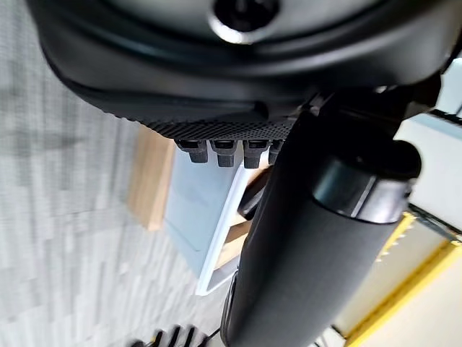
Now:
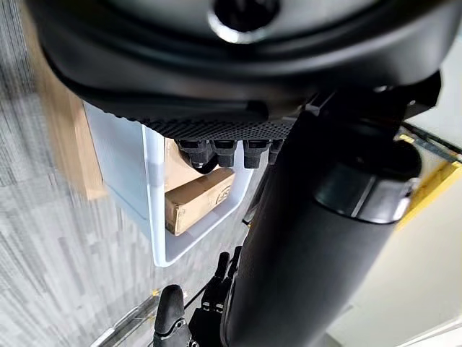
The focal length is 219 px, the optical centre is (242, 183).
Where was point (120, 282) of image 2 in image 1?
[129, 319]
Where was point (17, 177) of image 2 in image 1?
[96, 206]
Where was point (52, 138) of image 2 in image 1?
[134, 180]
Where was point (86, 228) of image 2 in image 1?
[124, 257]
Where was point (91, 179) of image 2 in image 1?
[155, 215]
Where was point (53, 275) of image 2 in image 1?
[83, 298]
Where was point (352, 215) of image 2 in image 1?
on the gripper
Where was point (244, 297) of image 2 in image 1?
on the gripper
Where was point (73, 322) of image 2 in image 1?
out of view
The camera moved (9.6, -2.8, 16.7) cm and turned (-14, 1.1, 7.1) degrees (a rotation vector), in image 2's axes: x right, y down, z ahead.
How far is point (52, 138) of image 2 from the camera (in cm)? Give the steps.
Match in image 1: (134, 180)
Lens distortion: small
Without the rotation = (134, 180) rotated by (14, -1.1, -7.1) degrees = (123, 139)
Parallax in x = 123 - 52 = 71 px
Pixels from centre = 123 - 242 = -119 px
Depth = (focal length · move right - pixels from centre · move ahead) / parallax = (219 · 9.6 - (-119) · 16.7) / 71 = (2102.4 - (-1987.3)) / 71 = 4089.7 / 71 = 57.6 cm
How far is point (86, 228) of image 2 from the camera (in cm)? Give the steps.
Match in image 1: (124, 257)
Lens distortion: small
Without the rotation = (124, 257) rotated by (14, -1.1, -7.1) degrees = (132, 215)
Parallax in x = 132 - 86 = 46 px
Pixels from centre = 132 - 242 = -110 px
Depth = (focal length · move right - pixels from centre · move ahead) / parallax = (219 · 9.6 - (-110) · 16.7) / 46 = (2102.4 - (-1837)) / 46 = 3939.4 / 46 = 85.6 cm
